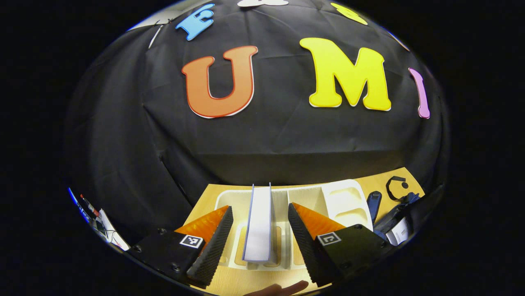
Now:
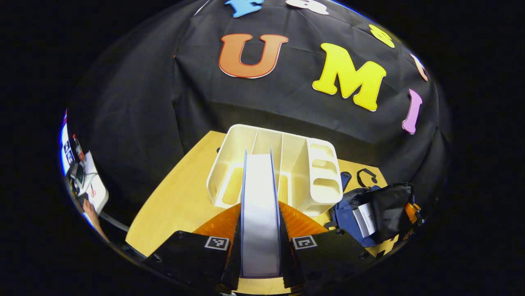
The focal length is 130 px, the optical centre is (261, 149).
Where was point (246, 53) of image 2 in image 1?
[214, 82]
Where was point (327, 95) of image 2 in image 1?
[331, 109]
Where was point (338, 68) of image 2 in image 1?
[333, 67]
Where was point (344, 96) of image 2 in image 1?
[353, 103]
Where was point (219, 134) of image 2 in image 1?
[218, 186]
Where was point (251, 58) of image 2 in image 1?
[222, 88]
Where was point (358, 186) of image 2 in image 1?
[392, 203]
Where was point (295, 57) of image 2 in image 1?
[275, 69]
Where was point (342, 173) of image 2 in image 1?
[370, 196]
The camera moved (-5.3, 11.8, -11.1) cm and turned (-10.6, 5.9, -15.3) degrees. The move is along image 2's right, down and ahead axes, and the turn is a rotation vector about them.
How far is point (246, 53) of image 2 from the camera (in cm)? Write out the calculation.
Same point in image 1: (214, 82)
Lens distortion: too large to triangulate
Depth ≈ 41.9 cm
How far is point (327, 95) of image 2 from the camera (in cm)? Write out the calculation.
Same point in image 1: (331, 109)
Lens distortion: too large to triangulate
Depth ≈ 47.4 cm
